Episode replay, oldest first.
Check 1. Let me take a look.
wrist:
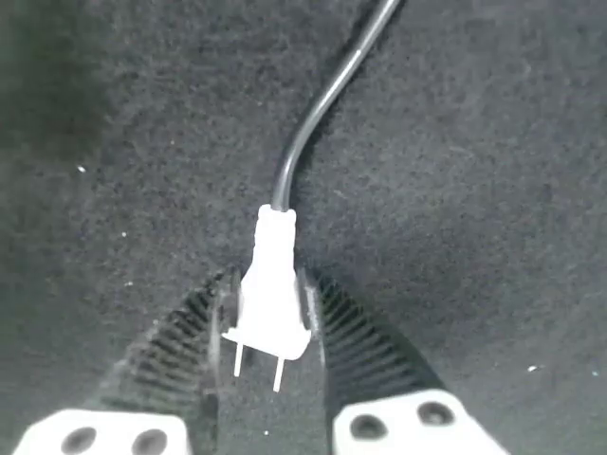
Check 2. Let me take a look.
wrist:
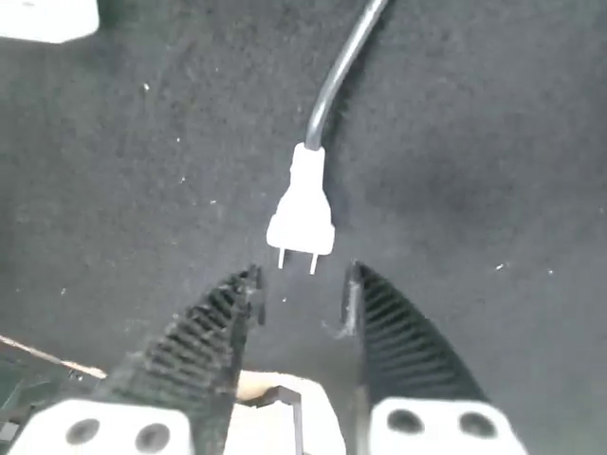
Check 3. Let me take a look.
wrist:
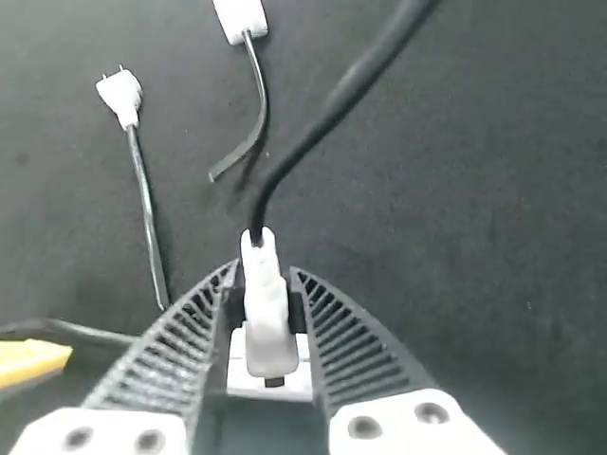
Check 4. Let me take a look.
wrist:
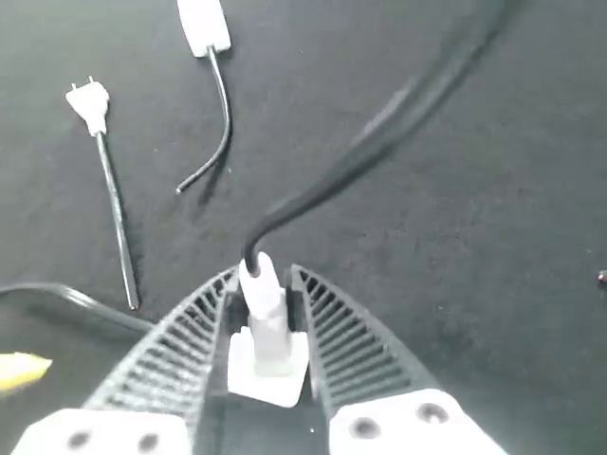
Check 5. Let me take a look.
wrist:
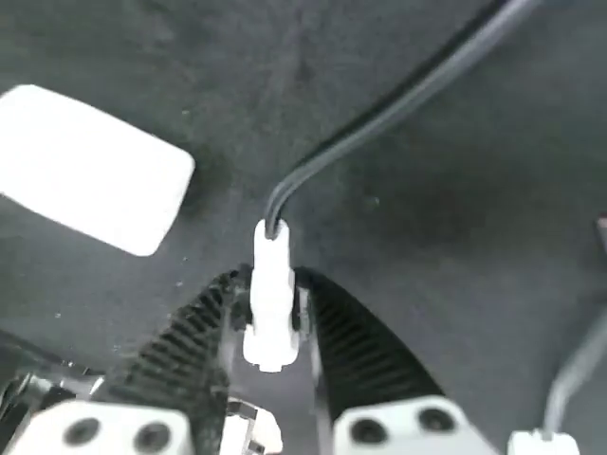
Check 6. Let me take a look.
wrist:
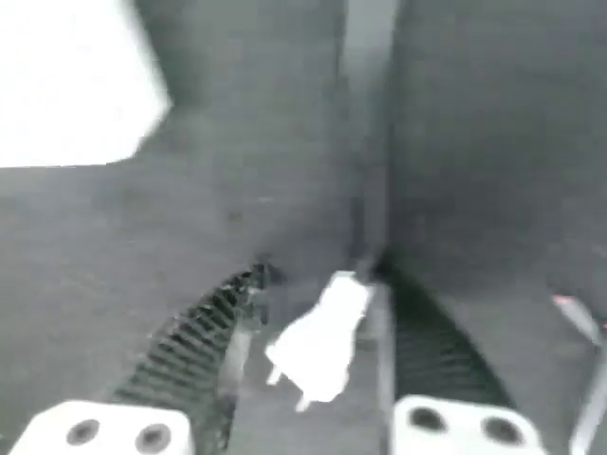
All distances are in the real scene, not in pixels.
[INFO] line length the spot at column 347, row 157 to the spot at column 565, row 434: 0.151 meters.
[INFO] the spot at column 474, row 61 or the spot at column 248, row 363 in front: The spot at column 474, row 61.
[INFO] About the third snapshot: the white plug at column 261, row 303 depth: 0.118 meters.
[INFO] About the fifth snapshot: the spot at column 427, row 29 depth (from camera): 0.094 meters.
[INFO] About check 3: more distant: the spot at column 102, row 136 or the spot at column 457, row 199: The spot at column 102, row 136.
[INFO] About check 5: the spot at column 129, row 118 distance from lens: 0.127 meters.
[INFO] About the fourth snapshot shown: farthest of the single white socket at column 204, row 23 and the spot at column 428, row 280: The single white socket at column 204, row 23.
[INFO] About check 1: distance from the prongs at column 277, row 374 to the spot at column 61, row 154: 0.087 meters.
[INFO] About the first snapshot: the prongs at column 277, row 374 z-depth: 0.134 meters.
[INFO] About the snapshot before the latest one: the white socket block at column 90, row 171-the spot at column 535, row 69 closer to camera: The spot at column 535, row 69.
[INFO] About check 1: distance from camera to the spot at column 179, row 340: 0.095 meters.
